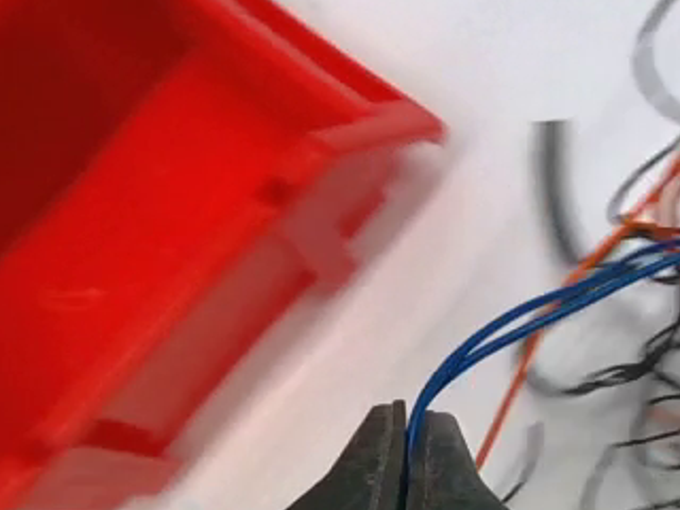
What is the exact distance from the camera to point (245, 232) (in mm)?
220

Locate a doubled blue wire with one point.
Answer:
[613, 277]

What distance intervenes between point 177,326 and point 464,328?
0.330ft

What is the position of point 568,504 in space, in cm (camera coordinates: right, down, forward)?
(7.2, 7.9, 25.2)

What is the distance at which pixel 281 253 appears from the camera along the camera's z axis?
0.243 metres

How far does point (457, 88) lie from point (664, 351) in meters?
0.120

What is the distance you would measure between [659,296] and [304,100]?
13.2 cm

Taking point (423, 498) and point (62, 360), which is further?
point (62, 360)

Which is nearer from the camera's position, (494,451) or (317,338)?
(494,451)

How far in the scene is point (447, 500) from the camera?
0.095 meters

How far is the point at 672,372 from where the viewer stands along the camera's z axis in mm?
256

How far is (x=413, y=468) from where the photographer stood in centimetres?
10.9

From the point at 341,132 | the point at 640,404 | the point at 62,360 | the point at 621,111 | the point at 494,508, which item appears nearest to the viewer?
the point at 494,508

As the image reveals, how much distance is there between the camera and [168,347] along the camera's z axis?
9.20 inches

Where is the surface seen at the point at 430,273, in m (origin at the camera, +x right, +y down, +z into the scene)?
(0.032, 0.006, 0.287)

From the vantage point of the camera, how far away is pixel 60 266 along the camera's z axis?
1.045 feet

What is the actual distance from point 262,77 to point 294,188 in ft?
0.279

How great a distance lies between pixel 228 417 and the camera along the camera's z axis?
289mm
